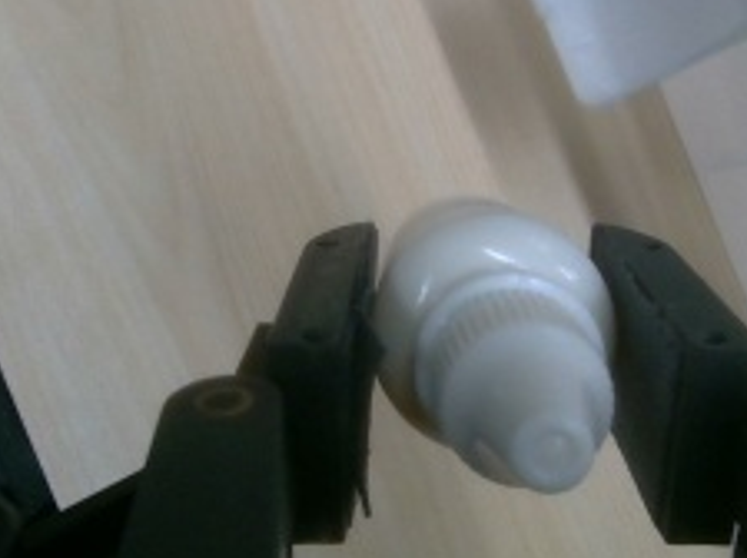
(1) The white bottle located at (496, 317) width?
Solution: 2.6 cm
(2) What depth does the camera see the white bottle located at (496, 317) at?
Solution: 7.7 cm
